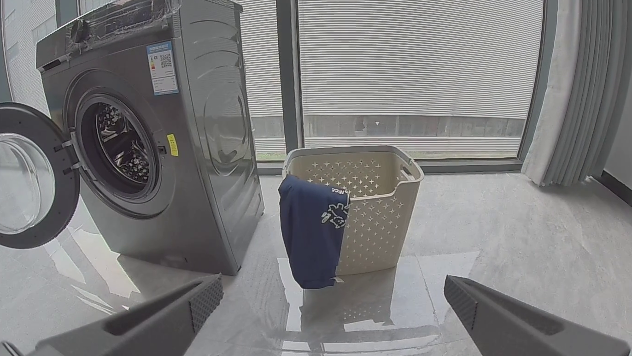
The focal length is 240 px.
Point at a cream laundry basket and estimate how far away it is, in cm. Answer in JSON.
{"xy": [388, 200], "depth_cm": 59.7}
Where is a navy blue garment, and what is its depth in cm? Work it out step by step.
Position in the image: (310, 228)
Edges: (280, 228), (342, 240)
Size in the image = √((342 − 280)² + (240 − 228)²) = 63 px
Real size ≈ 15.8 cm
Depth = focal length × real size ÷ size in the image = 240 × 15.8 ÷ 63 = 60.2 cm
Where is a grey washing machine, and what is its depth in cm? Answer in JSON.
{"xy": [161, 128], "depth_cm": 48.4}
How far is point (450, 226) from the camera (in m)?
0.907
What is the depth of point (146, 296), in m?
0.597
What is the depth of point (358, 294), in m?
0.658
